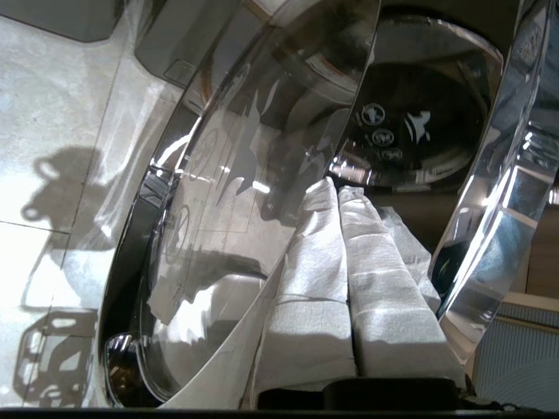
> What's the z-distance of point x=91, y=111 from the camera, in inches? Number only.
32.4
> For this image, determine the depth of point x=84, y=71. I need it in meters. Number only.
0.818
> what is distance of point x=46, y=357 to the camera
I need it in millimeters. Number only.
764
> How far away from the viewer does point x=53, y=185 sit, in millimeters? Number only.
783
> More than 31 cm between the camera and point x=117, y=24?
yes
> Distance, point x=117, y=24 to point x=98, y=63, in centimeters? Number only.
11.8
